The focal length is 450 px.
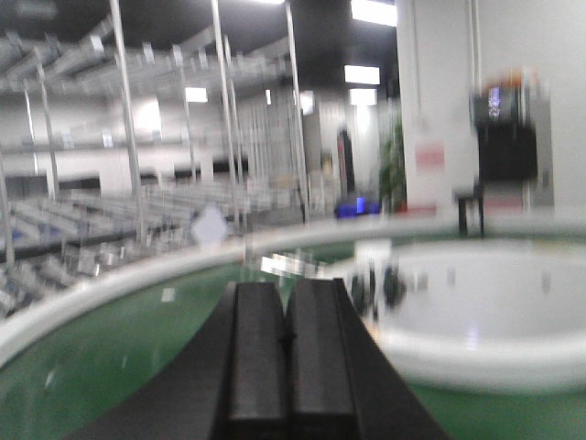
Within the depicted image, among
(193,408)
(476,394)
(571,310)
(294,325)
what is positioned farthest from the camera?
(571,310)

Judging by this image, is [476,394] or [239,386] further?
[476,394]

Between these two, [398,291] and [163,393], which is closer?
[163,393]

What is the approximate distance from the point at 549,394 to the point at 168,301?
2.386 feet

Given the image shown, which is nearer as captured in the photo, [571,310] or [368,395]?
[368,395]

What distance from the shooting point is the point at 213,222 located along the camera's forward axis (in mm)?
1837

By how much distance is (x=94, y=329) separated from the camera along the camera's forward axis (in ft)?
2.750

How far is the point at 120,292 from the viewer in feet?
3.413

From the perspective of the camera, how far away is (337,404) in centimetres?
7.8

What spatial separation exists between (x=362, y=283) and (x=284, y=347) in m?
0.904

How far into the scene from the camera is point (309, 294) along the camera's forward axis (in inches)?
4.14

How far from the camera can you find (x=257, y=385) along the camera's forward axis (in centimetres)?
8.3

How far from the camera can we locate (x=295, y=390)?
0.082m

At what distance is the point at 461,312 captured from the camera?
1.072m

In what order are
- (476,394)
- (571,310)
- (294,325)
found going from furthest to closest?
1. (571,310)
2. (476,394)
3. (294,325)

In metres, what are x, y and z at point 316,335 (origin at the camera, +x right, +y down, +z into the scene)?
(0.006, 0.028, 0.093)

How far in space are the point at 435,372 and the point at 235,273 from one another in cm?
71.6

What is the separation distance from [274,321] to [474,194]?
1550 mm

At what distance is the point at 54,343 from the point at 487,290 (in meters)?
0.918

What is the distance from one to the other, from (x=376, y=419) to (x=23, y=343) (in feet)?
2.776

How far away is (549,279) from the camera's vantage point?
990 mm

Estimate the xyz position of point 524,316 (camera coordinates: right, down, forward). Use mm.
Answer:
(534, 261, 1016)

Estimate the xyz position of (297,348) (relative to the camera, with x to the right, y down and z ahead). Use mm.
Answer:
(2, 30, 90)
